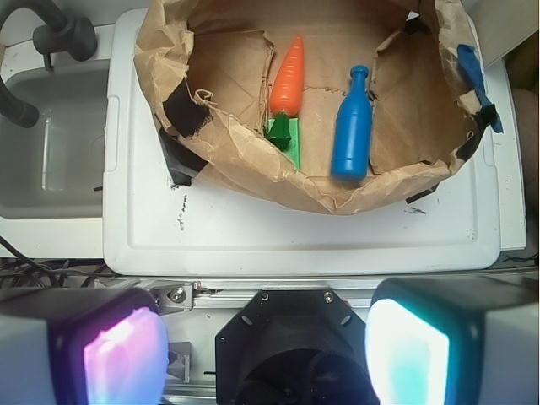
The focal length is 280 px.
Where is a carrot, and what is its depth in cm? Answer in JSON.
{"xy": [285, 97], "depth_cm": 25.9}
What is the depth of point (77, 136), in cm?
32.7
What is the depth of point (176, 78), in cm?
17.2
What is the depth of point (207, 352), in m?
0.27
